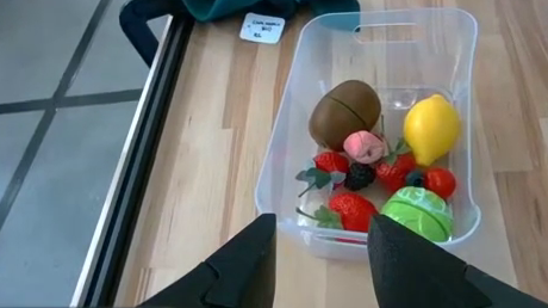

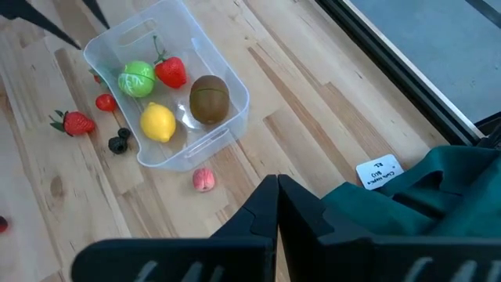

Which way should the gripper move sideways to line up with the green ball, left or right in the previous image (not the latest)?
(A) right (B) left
(A)

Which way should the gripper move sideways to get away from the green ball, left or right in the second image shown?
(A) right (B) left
(A)

